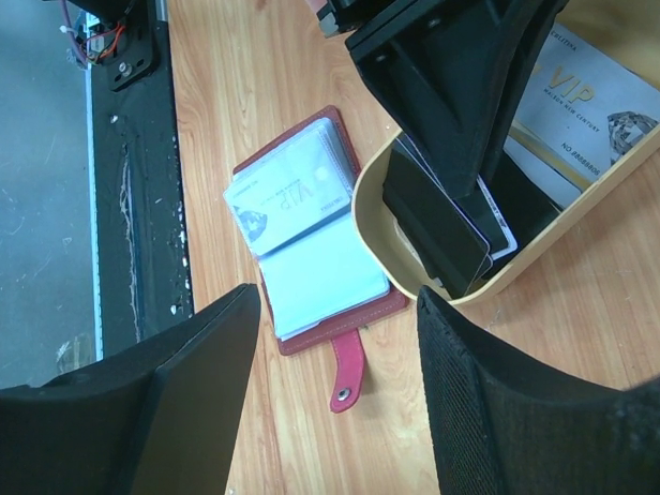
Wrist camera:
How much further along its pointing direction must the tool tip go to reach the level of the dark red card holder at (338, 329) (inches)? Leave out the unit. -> 2.8
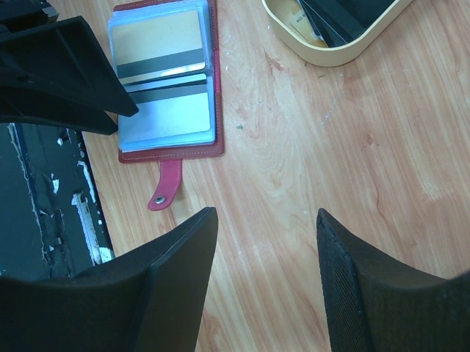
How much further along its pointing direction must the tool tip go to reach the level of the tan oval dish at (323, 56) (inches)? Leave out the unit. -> 6.2
